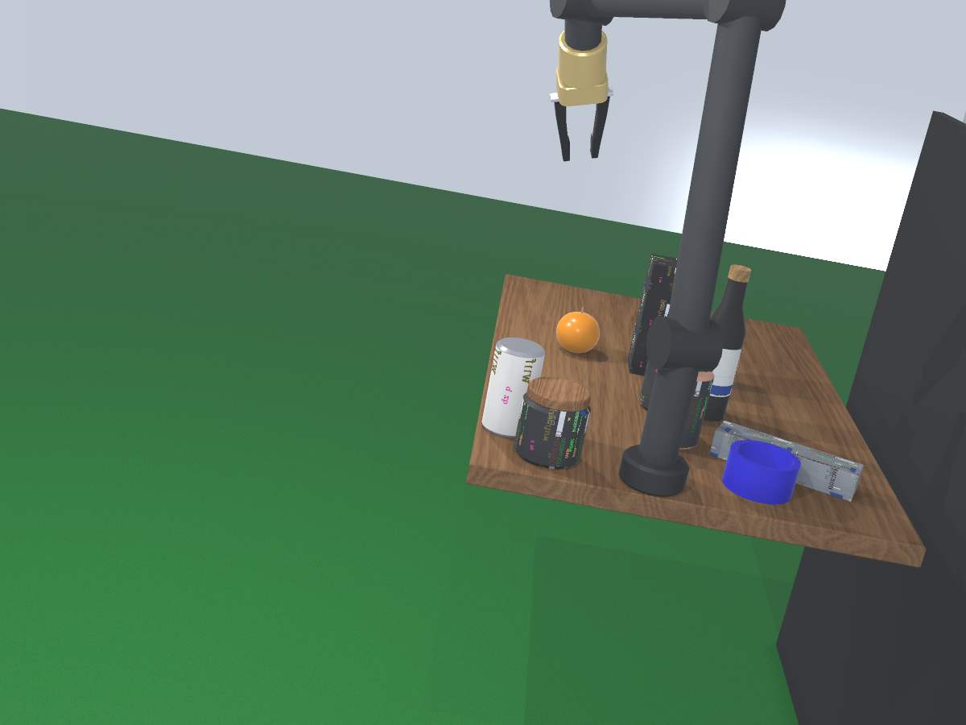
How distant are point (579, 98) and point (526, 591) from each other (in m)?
1.28

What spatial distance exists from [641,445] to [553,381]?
0.463 feet

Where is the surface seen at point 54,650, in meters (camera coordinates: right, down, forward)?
(-0.766, 0.514, 2.194)

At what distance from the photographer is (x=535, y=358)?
5.279ft

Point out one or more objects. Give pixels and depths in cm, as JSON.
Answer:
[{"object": "jar", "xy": [552, 423], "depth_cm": 154.7}, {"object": "box", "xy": [812, 461], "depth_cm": 164.8}]

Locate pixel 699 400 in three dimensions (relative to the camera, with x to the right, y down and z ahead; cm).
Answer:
(29.6, 5.2, 168.2)

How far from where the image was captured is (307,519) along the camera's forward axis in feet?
9.19

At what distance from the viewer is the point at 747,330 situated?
231.0cm

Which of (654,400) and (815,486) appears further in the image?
(815,486)

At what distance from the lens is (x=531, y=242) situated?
5.54 m

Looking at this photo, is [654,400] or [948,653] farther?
[948,653]

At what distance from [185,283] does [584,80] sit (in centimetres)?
275.3

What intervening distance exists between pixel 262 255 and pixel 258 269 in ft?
0.59

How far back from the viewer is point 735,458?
159.7cm

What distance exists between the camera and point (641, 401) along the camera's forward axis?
1829mm

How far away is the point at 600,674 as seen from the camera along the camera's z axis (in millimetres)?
2416

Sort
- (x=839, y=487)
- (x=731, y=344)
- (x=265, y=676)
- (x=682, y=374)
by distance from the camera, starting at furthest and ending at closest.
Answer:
1. (x=265, y=676)
2. (x=731, y=344)
3. (x=839, y=487)
4. (x=682, y=374)

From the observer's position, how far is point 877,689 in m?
1.99
